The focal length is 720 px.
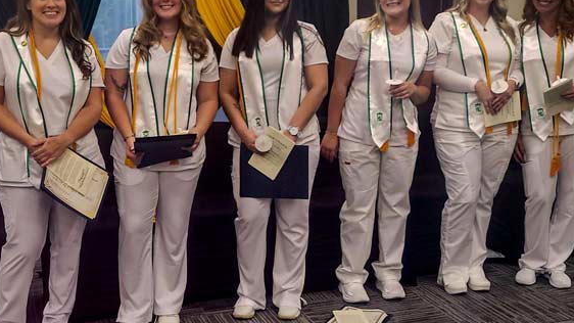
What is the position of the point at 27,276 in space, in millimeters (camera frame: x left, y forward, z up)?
(962, 2657, -425)

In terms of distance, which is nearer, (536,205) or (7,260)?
(7,260)

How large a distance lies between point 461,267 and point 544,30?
119 cm

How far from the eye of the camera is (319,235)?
3511 millimetres

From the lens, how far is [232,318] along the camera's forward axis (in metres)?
3.19

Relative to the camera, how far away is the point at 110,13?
473 cm

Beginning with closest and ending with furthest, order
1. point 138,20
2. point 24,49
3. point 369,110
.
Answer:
1. point 24,49
2. point 369,110
3. point 138,20

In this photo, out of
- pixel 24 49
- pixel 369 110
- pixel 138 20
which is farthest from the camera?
pixel 138 20

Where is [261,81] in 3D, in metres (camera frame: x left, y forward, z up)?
(0.10, 2.98, 0.33)

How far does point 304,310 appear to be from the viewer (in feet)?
10.8

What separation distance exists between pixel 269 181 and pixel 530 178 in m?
1.33

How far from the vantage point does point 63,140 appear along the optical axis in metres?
2.58

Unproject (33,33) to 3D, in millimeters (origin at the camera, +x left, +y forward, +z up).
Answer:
(910, 2565, 459)

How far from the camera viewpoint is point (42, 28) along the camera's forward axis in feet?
8.44

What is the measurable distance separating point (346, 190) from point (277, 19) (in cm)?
85

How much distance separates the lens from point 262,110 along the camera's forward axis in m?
3.00

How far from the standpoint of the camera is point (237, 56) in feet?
9.84

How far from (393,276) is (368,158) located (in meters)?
0.63

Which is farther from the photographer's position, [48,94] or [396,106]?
[396,106]

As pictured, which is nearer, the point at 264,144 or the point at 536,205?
the point at 264,144

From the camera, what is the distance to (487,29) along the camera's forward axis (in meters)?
3.32

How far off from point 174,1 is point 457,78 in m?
1.33

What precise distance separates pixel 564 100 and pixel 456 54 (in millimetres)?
572
